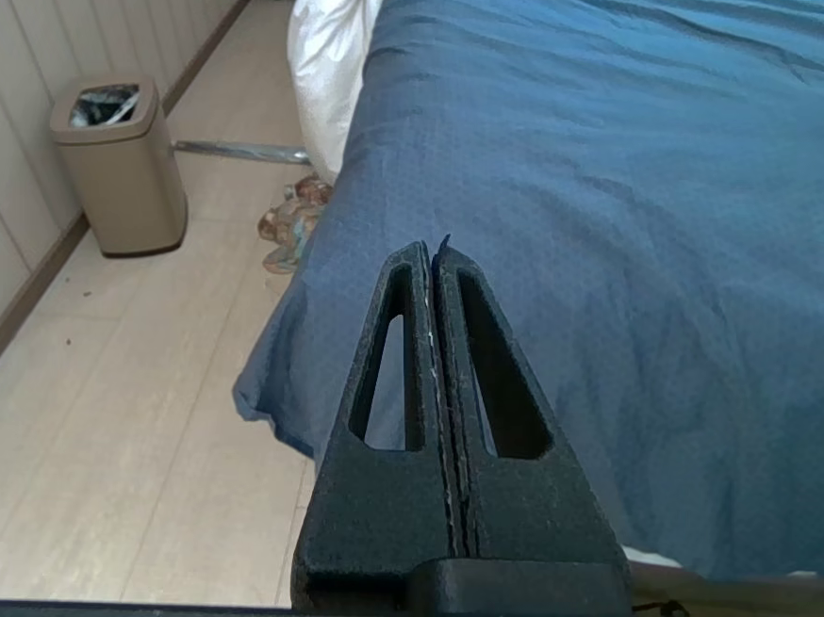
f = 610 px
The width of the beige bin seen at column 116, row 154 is 17.3 centimeters.
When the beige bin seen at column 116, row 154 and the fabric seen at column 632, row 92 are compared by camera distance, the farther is the beige bin.
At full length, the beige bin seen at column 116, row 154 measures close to 33.1 centimeters.
